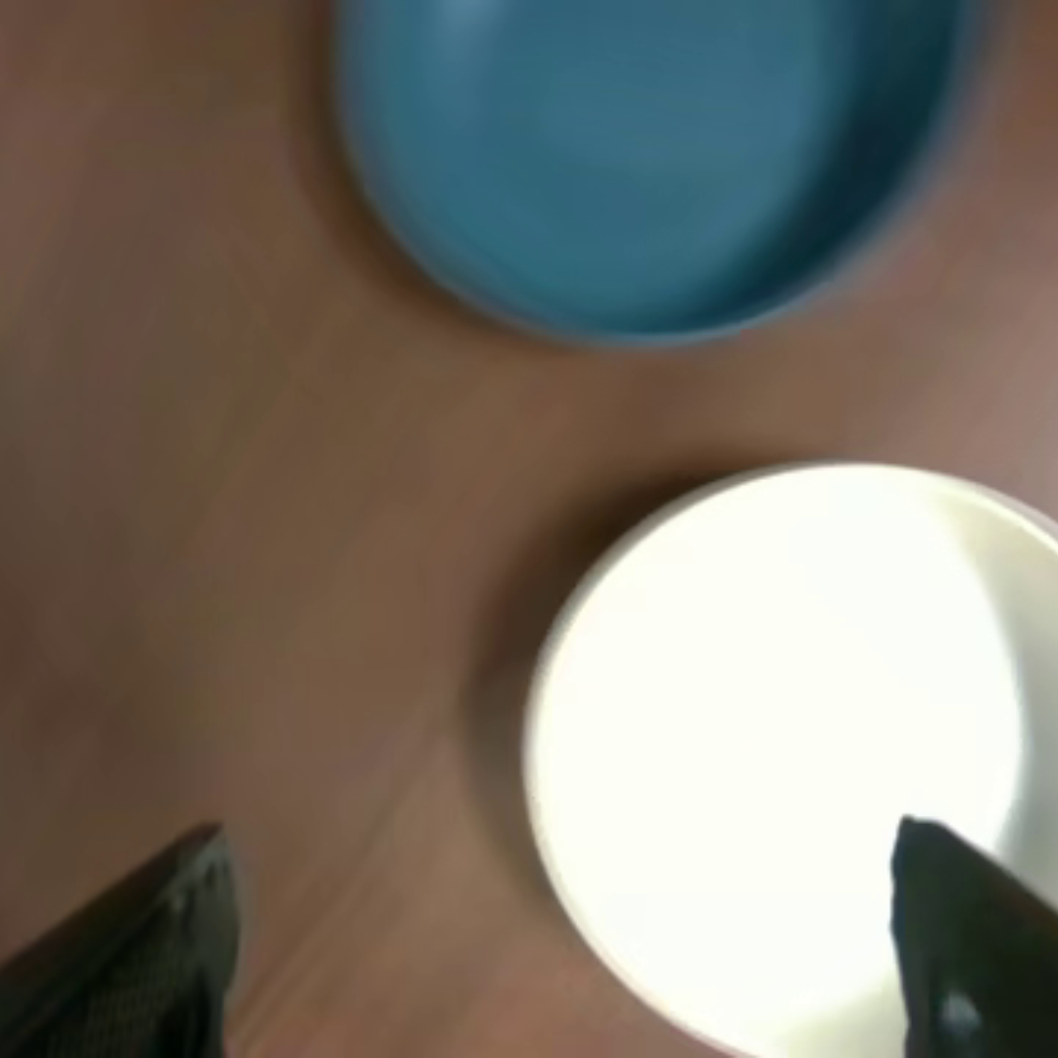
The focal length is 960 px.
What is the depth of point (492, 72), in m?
0.356
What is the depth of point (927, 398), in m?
0.339
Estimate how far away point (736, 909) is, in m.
0.364
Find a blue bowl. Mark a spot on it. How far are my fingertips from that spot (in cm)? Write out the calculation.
Where the fingertips would meet: pixel (541, 876), depth ≈ 9.5 cm
Blue bowl: pixel (642, 160), depth ≈ 35.2 cm
Ahead = object depth - fingertip depth = 35.2 - 9.5 = 25.7 cm
Right of the fingertips ≈ 3.6 cm
Down from the fingertips ≈ -17.0 cm
Straight-line distance = √(ahead² + right² + down²) = √(25.7² + 3.6² + (-17.0)²) = 31.0 cm
